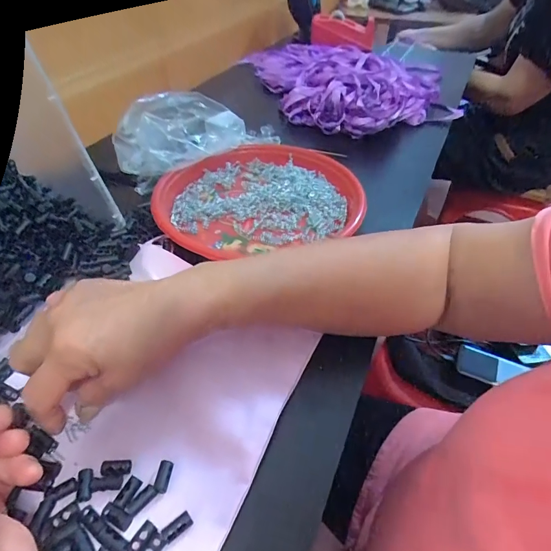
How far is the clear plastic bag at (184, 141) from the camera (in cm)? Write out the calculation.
Edge pixels: (136, 191), (277, 137)
Actual size ≈ 20.3 cm
Size in pixels = sqrt((277 - 136)^2 + (191 - 137)^2) = 151 px
Focal length ≈ 370 px
Depth = focal length * actual size / size in pixels = 370 * 20.3 / 151 = 49.7 cm
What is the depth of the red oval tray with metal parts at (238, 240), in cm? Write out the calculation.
Edge pixels: (154, 219), (358, 180)
Actual size ≈ 25.4 cm
Size in pixels = sqrt((358 - 154)^2 + (219 - 180)^2) = 208 px
Depth = focal length * actual size / size in pixels = 370 * 25.4 / 208 = 45.2 cm
